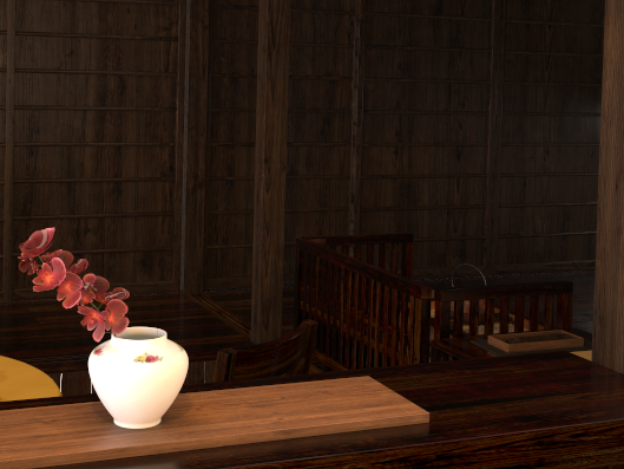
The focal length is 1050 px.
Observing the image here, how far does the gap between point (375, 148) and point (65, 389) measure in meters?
2.53

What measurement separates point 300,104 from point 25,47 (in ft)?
5.22

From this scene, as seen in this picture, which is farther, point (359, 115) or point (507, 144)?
point (507, 144)

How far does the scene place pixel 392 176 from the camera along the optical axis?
6249 millimetres

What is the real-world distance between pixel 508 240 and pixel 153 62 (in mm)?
2541

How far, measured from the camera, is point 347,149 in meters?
6.17

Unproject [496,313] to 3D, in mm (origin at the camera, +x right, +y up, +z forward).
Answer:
(738, -312, 4293)

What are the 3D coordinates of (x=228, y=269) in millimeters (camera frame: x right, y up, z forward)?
(-476, -198, 5978)

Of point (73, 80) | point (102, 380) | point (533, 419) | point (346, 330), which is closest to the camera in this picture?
point (102, 380)

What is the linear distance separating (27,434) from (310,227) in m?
4.26

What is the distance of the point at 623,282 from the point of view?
8.32 feet

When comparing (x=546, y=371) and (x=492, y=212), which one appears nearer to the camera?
(x=546, y=371)

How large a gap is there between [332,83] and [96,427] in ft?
14.1

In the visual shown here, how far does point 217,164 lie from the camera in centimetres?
585

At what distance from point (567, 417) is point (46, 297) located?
12.7 feet

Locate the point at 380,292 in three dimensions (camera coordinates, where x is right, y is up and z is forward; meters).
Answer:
(0.25, -0.21, 3.95)

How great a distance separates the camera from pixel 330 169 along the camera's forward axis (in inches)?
242

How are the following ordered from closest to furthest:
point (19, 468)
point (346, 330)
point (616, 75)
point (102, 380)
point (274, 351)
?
point (19, 468)
point (102, 380)
point (616, 75)
point (274, 351)
point (346, 330)

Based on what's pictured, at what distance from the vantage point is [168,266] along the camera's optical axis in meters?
5.83

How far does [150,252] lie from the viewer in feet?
18.9

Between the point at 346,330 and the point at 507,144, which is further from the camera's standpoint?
the point at 507,144

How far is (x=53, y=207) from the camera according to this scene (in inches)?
217

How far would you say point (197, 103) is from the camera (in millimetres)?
5675
